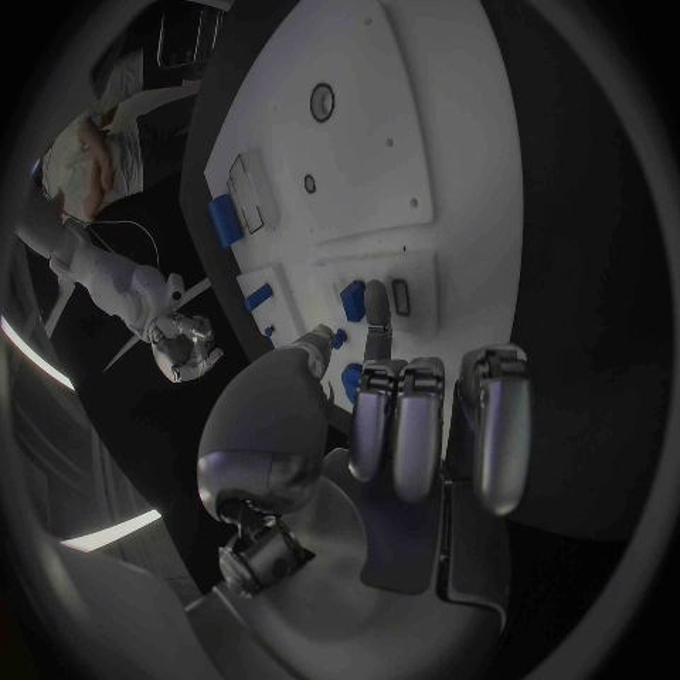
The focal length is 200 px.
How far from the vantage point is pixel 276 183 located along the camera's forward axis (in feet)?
0.527

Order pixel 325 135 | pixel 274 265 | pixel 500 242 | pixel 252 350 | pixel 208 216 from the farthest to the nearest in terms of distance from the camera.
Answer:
pixel 252 350
pixel 208 216
pixel 274 265
pixel 325 135
pixel 500 242

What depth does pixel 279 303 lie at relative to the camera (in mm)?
256

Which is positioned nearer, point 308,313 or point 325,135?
point 325,135

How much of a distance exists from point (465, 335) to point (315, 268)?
0.136m

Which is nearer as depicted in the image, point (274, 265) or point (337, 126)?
point (337, 126)

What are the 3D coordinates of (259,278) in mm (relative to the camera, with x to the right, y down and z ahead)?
(-119, -72, 256)

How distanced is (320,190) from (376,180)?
47 millimetres

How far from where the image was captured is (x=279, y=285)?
233mm

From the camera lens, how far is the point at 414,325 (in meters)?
0.137

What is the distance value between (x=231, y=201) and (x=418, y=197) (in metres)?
0.257

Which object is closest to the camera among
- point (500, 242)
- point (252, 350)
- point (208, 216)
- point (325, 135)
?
point (500, 242)

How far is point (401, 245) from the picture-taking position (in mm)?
121

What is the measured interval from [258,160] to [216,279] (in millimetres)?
467

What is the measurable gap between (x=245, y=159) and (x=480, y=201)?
199mm

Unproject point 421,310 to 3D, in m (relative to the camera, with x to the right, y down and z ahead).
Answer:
(0.054, -0.017, 0.127)

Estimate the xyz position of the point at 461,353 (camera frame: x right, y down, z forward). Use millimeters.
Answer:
(88, 7, 130)

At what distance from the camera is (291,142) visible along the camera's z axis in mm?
119

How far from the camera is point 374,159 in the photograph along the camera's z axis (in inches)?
3.64

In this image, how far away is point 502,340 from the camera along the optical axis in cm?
10.2

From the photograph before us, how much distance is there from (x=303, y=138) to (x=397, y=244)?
94 millimetres

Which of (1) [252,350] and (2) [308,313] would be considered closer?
(2) [308,313]

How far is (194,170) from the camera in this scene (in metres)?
0.273
